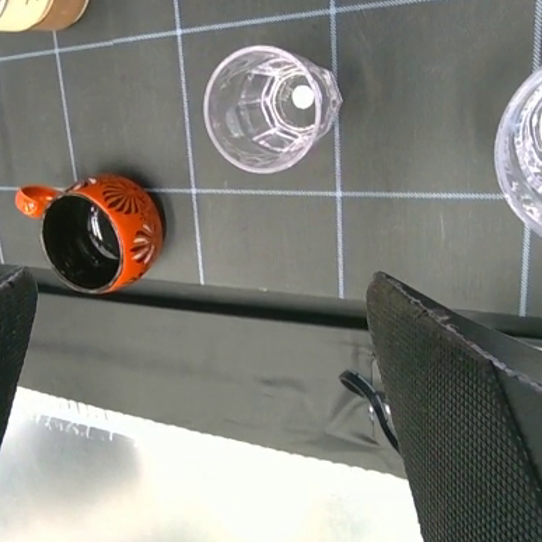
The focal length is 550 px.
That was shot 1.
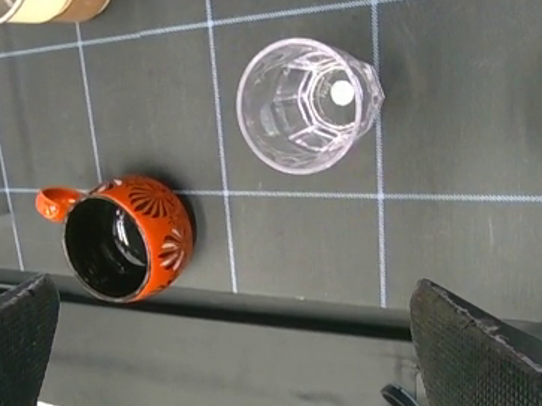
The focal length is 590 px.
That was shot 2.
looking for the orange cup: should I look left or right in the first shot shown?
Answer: left
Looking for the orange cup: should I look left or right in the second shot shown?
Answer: left
